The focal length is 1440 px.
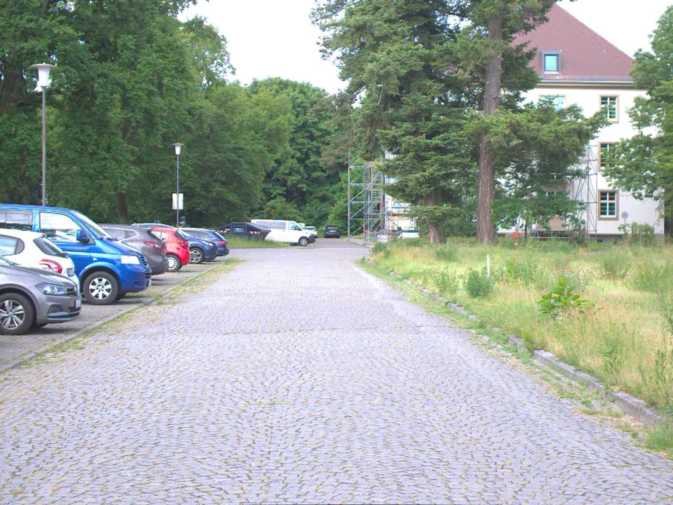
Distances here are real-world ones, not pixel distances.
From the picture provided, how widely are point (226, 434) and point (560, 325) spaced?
32.3ft

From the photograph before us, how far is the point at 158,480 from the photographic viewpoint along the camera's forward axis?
27.9 feet

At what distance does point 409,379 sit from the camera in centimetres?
1404

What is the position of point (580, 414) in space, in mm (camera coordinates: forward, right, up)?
(12109, 2054, -1353)

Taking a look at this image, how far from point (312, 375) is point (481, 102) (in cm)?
6213

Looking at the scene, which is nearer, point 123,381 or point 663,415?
point 663,415

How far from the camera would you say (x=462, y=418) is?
11.5 meters

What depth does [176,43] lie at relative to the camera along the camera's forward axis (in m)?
78.3

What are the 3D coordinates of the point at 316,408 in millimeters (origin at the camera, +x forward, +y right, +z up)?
(11773, -168, -1265)

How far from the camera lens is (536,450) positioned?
9.85 m

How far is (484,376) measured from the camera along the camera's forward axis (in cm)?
1479

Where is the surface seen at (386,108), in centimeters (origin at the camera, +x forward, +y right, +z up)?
(7048, 245, 700)

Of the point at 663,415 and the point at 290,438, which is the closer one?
the point at 290,438

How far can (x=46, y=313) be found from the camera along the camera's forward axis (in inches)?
815

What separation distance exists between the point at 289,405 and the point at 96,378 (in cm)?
309

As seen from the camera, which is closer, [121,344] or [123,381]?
[123,381]

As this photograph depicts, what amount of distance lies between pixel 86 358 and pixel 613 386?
6336 mm

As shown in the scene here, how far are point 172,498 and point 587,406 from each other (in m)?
5.67

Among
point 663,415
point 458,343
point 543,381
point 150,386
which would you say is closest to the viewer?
point 663,415

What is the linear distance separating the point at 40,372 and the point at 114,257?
13.3 m

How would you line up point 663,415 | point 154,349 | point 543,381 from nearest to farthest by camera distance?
point 663,415 → point 543,381 → point 154,349

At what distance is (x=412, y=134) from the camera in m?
69.7

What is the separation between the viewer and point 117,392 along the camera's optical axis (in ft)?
42.8
